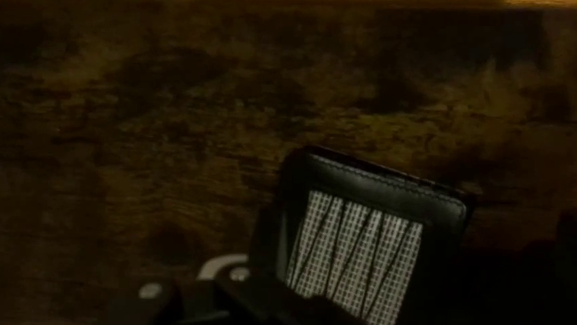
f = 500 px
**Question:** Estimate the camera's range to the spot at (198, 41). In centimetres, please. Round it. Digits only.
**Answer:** 25

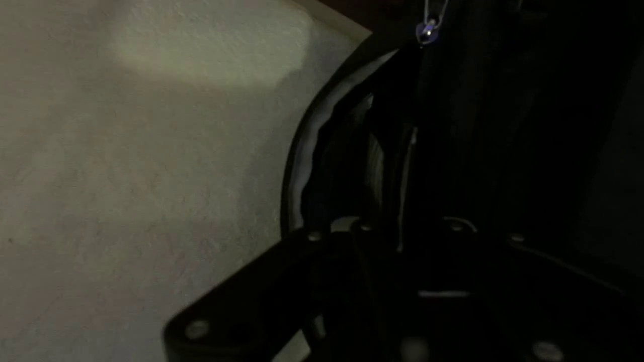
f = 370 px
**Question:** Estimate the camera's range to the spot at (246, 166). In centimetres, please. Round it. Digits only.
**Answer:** 27

